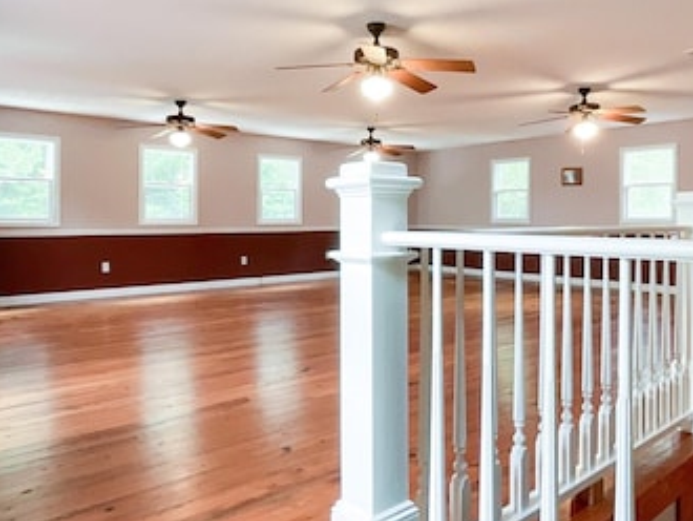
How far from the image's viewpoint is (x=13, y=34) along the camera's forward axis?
382 cm

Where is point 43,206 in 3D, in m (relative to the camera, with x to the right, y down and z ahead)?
(-3.41, -0.66, 6.90)

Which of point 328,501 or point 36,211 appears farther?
point 36,211

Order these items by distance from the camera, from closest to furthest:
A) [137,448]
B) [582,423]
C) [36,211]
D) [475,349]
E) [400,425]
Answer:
1. [400,425]
2. [582,423]
3. [137,448]
4. [475,349]
5. [36,211]

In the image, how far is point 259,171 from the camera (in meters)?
8.45

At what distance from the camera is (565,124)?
6.95 m

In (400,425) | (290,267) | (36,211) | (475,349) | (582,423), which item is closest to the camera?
(400,425)

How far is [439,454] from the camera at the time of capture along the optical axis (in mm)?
1372

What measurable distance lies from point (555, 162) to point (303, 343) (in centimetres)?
502

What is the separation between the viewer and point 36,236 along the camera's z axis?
684 cm

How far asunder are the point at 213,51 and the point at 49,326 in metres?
3.10

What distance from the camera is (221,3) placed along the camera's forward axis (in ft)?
10.4

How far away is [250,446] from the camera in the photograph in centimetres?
276

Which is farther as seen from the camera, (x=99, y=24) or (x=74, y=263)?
(x=74, y=263)

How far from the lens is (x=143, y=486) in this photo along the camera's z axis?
2.43 metres

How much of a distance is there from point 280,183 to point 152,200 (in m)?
1.87

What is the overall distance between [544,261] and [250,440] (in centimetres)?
211

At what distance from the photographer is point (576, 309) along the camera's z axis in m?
5.47

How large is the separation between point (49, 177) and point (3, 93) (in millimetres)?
1320

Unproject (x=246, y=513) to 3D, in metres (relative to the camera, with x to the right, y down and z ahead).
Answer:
(-0.34, 0.87, 2.19)

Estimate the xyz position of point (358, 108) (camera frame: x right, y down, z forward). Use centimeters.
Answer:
(15, -168, 616)

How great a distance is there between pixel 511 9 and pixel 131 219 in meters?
5.67

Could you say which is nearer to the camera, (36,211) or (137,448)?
(137,448)
